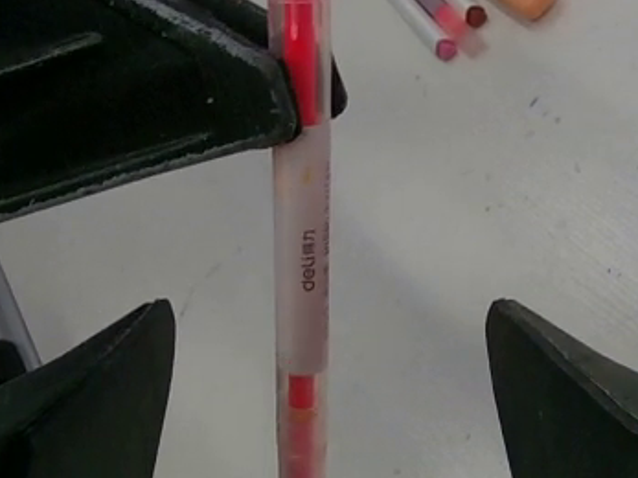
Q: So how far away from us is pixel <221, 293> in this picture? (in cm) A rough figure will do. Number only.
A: 46
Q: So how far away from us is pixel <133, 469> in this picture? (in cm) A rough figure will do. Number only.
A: 12
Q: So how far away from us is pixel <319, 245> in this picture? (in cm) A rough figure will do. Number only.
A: 12
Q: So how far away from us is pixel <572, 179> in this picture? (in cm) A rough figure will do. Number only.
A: 35
